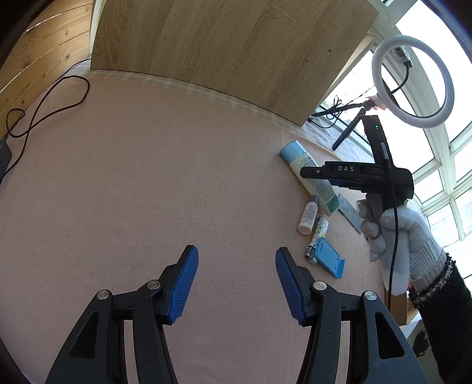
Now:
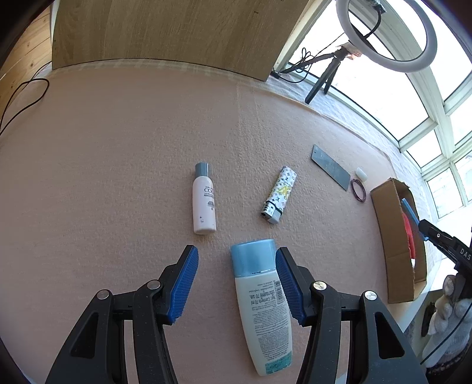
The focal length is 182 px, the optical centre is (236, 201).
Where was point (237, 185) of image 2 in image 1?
[287, 231]
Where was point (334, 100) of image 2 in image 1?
[353, 143]
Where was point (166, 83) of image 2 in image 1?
[221, 119]
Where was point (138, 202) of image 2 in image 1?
[212, 241]
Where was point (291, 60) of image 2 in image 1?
[322, 104]
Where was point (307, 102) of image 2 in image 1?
[333, 149]
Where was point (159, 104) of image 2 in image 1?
[220, 144]
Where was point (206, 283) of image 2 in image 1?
[264, 308]
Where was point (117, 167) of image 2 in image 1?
[189, 205]
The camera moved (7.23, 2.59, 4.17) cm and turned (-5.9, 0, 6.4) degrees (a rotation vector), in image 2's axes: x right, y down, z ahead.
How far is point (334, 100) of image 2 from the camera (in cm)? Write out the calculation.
Same point in image 1: (353, 143)
Lens distortion: too large to triangulate
Estimated depth ≈ 48.2 cm
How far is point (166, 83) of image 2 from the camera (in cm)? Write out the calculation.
Same point in image 1: (221, 119)
Lens distortion: too large to triangulate
Estimated depth ≈ 23.7 cm
